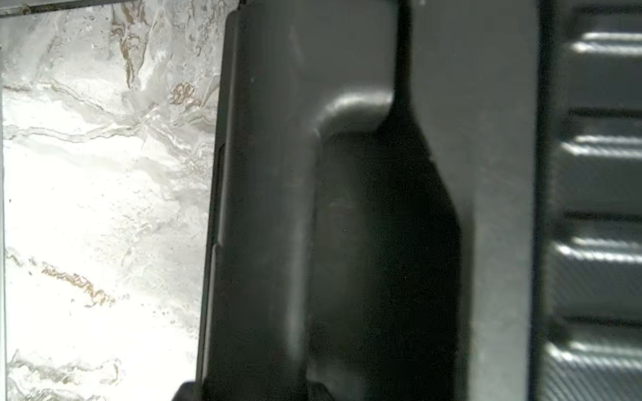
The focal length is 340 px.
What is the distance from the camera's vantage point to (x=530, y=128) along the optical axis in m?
0.088

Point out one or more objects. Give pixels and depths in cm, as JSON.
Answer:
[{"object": "carry handle", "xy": [263, 265], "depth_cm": 8.0}]

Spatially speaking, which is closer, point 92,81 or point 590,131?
point 590,131

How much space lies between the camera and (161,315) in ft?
0.878

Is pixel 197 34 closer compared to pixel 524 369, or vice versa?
pixel 524 369

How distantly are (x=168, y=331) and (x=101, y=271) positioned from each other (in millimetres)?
75

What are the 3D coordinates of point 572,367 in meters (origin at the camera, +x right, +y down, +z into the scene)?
(0.055, 0.035, 0.087)

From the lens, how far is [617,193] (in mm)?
92

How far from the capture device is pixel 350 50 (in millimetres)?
85

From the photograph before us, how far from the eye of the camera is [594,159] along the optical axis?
9.2cm

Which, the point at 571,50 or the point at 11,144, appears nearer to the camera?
the point at 571,50

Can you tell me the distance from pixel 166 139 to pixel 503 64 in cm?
25.8

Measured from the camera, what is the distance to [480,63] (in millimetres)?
88

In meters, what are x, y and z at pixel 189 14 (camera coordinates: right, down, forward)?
(-0.115, -0.150, 0.289)

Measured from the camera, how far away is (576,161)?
0.091m

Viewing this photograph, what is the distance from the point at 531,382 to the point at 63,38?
14.89 inches

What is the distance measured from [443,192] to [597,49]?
0.046m

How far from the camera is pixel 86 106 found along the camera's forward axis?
0.274 m
